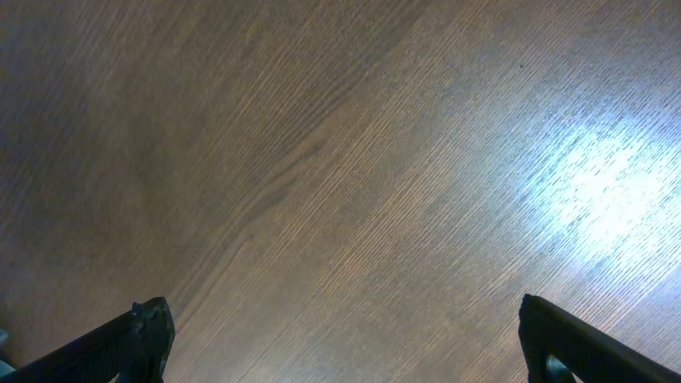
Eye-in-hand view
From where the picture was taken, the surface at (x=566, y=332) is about 7.3 centimeters away.
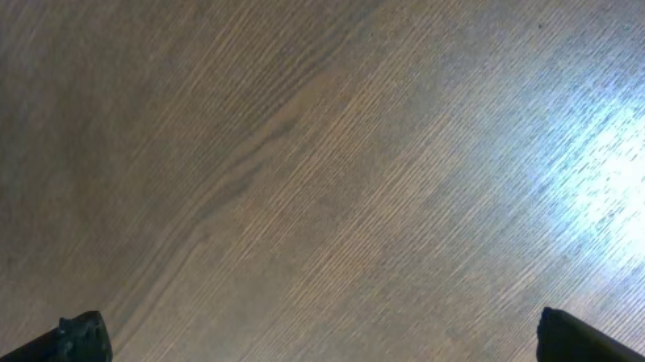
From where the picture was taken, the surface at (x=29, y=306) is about 30.0 centimeters away.
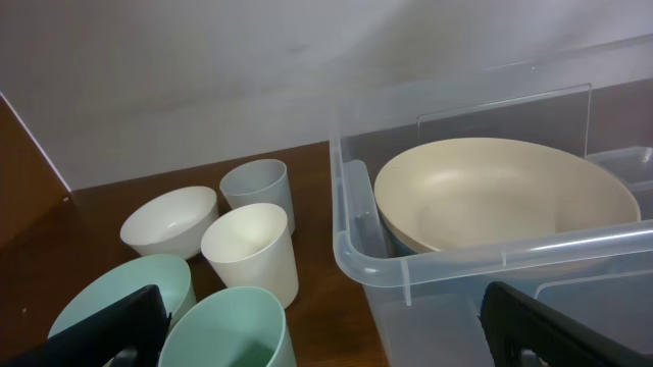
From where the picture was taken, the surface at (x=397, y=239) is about 28.2 centimeters away.
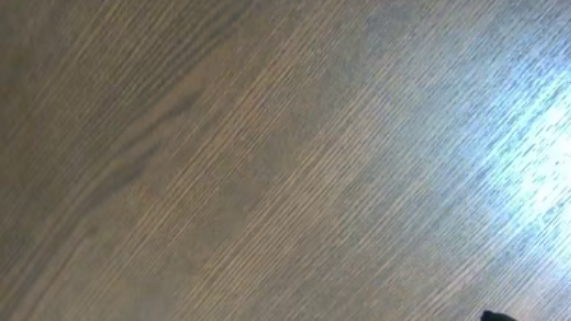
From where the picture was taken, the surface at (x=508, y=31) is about 27.8 centimeters away.
